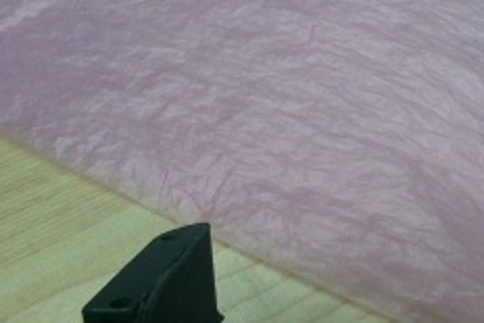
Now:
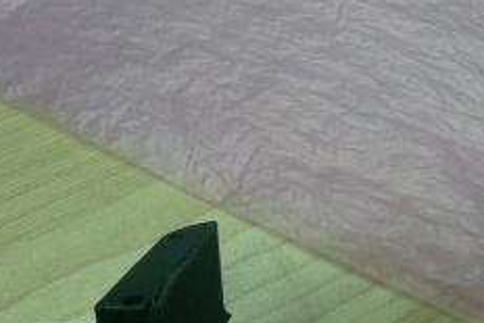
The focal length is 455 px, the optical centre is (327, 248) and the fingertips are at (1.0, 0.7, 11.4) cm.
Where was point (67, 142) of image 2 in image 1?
[45, 168]
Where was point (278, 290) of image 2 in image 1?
[249, 310]
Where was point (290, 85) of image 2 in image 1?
[262, 107]
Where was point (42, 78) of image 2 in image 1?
[20, 105]
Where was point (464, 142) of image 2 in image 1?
[431, 160]
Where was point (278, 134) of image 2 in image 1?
[250, 156]
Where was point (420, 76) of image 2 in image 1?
[389, 95]
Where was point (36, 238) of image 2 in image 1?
[14, 264]
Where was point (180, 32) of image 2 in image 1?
[156, 56]
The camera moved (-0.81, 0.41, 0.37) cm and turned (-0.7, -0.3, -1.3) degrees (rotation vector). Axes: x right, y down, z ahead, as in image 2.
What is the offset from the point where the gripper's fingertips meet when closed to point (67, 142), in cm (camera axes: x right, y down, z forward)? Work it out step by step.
In image 1: (45, 168)
Lens distortion: small
Corrected for the turn = (45, 168) rotated by (0.7, 0.3, 1.3) degrees = (50, 156)
Parallax in x = 50 - 67 = -17 px
Pixels from centre = 50 - 327 = -277 px
Depth = (focal length * move right - pixels from centre * move ahead) / parallax = (455 * (-0.81) - (-277) * 0.37) / (-17) = (-368.55 - (-102.49)) / (-17) = -266.06 / (-17) = 15.7 cm
Right of the camera = (x - centre x) * depth / focal length = (67 - 327) * 15.7 / 455 = -9.0 cm
Down from the camera = (y - centre y) * depth / focal length = (142 - 248) * 15.7 / 455 = -3.7 cm
From the fingertips = (right, down, depth) - fingertips = (-9.0, -3.7, 15.7) - (1.0, 0.7, 11.4) = (-10.0, -4.4, 4.3) cm
If I closed now, would that point be between the fingertips? no
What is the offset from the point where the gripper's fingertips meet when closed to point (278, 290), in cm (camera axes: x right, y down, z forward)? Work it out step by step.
In image 1: (249, 310)
Lens distortion: small
Corrected for the turn = (249, 310) rotated by (0.7, 0.3, 1.3) degrees = (250, 303)
Parallax in x = 250 - 278 = -28 px
Pixels from centre = 250 - 327 = -77 px
Depth = (focal length * move right - pixels from centre * move ahead) / parallax = (455 * (-0.81) - (-77) * 0.37) / (-28) = (-368.55 - (-28.49)) / (-28) = -340.06 / (-28) = 12.1 cm
Right of the camera = (x - centre x) * depth / focal length = (278 - 327) * 12.1 / 455 = -1.3 cm
Down from the camera = (y - centre y) * depth / focal length = (290 - 248) * 12.1 / 455 = 1.1 cm
From the fingertips = (right, down, depth) - fingertips = (-1.3, 1.1, 12.1) - (1.0, 0.7, 11.4) = (-2.3, 0.4, 0.7) cm
If I closed now, would that point be between the fingertips? maybe
